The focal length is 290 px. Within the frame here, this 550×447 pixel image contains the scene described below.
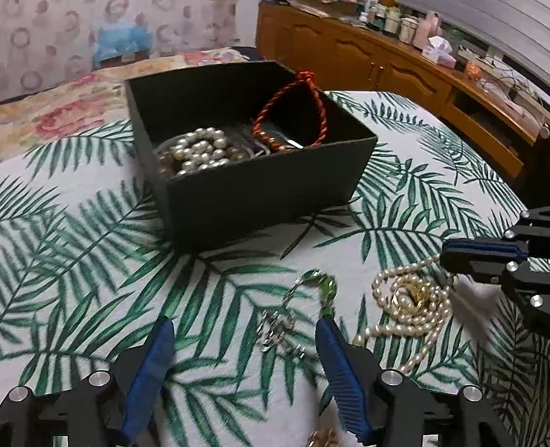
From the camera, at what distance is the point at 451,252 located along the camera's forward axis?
157mm

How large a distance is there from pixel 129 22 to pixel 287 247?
1990 mm

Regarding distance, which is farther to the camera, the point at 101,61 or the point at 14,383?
the point at 101,61

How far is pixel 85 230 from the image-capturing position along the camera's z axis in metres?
0.154

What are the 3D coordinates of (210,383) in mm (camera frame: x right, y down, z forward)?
(-28, 71, 115)

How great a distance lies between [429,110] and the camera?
108.4 cm

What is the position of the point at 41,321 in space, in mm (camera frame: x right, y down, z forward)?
(-122, 50, 112)

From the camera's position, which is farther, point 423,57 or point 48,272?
point 423,57

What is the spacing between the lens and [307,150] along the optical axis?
142mm

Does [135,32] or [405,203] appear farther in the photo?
[135,32]

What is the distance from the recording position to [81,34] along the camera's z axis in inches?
48.55

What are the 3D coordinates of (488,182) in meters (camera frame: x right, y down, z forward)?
(0.260, -0.055, 0.285)

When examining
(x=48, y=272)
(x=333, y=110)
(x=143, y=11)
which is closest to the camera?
(x=48, y=272)

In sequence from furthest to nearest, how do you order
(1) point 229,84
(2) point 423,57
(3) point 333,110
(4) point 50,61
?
(4) point 50,61
(2) point 423,57
(1) point 229,84
(3) point 333,110

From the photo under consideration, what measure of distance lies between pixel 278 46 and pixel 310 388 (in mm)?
2096

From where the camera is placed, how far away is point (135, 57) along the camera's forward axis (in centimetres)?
139.6

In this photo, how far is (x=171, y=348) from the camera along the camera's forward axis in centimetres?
10.6

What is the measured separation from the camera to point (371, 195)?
0.218 metres

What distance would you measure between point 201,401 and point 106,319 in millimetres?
63

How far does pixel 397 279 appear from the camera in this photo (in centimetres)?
17.0

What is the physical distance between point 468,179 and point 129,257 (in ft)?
1.089

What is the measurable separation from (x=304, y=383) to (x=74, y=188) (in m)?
0.196

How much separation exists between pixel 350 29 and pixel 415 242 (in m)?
1.507
